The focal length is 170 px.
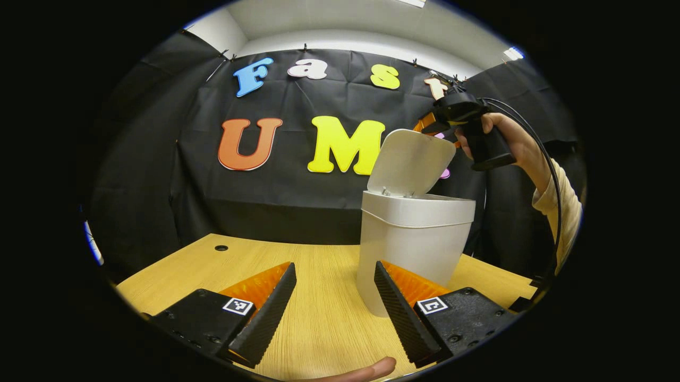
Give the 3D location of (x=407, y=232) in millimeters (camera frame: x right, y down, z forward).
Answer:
(89, 55, 200)

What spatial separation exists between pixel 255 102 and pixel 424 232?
0.849 metres

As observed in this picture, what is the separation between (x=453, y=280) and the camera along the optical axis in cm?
34.1

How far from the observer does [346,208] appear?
669 millimetres

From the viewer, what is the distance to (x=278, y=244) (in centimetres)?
57.5

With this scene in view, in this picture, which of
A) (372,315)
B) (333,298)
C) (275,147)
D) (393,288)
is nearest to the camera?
(393,288)

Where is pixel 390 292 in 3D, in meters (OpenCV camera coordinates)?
(0.036, 0.078, 0.096)

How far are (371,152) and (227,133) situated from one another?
65.0 cm

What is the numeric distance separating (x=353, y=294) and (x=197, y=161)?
2.630 ft

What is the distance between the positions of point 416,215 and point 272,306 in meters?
0.187

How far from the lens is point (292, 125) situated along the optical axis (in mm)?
650

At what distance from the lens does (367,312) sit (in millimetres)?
254

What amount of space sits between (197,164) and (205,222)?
287mm

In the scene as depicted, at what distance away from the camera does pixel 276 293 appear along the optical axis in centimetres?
8.8

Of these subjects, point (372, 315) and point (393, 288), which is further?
point (372, 315)

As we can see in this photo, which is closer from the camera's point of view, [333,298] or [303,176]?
[333,298]

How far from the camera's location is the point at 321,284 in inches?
13.92

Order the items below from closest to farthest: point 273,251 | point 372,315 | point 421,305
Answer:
point 421,305 < point 372,315 < point 273,251

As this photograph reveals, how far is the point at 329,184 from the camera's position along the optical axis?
26.49 inches

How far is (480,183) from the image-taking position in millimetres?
679

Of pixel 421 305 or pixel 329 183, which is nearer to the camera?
pixel 421 305

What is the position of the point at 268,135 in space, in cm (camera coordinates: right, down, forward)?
(-29.2, -28.4, 62.6)

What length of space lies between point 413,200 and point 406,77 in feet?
3.733
